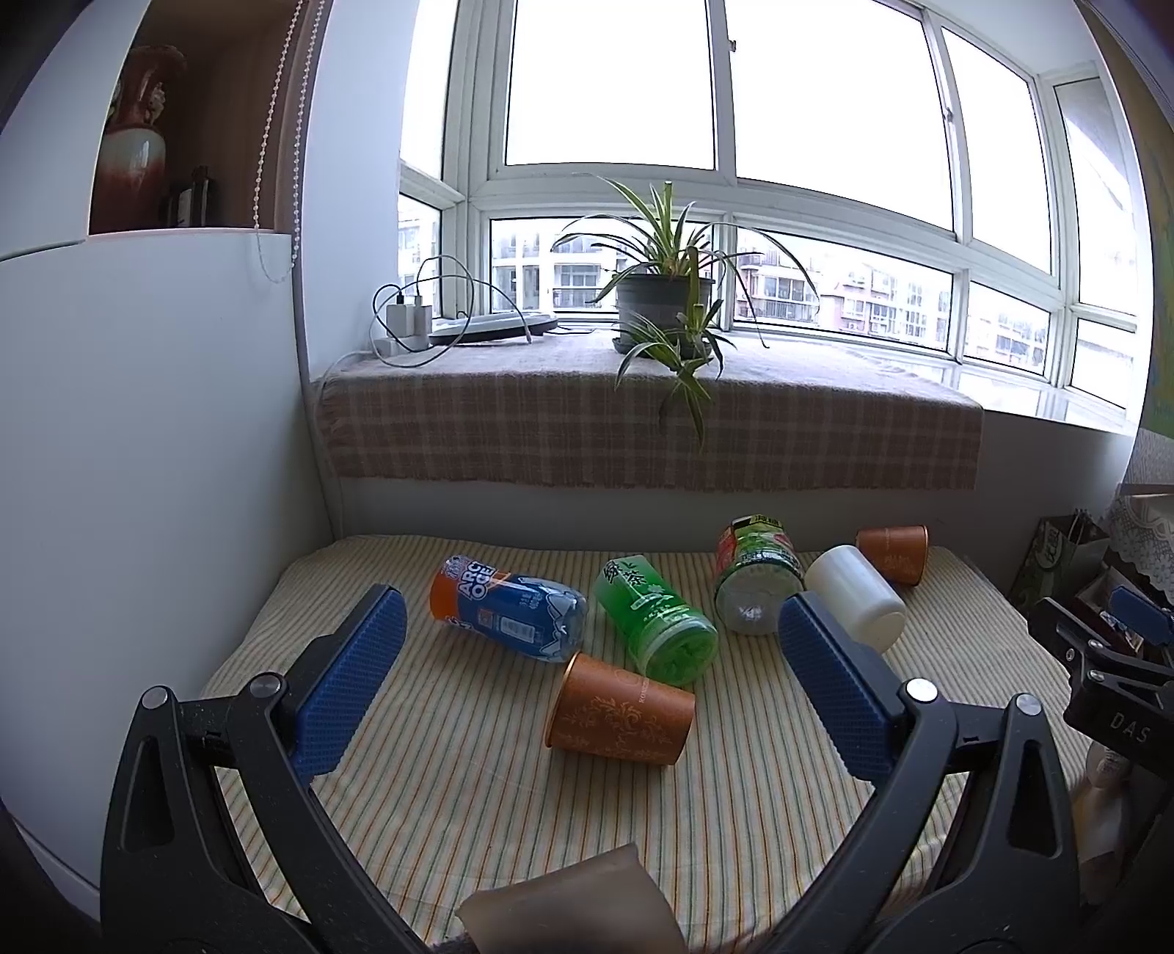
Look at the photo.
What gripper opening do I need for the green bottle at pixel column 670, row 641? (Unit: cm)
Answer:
5.5 cm
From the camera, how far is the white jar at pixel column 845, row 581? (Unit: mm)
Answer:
344 mm
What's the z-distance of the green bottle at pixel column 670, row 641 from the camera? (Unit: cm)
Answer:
29.9 cm
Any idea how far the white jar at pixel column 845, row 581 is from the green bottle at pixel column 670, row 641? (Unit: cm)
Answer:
17.6 cm
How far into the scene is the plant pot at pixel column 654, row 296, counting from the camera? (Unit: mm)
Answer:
574 mm
